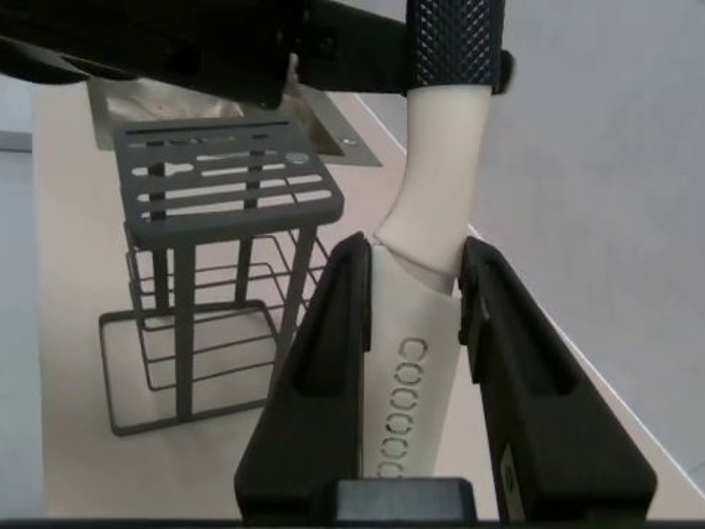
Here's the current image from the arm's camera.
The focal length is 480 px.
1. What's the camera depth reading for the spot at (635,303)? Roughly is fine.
23 inches
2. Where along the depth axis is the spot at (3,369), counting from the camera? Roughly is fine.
47 inches
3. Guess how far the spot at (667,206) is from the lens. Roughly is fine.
21 inches
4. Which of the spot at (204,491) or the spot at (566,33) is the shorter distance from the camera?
The spot at (204,491)
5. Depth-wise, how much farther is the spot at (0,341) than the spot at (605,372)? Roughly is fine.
25 inches
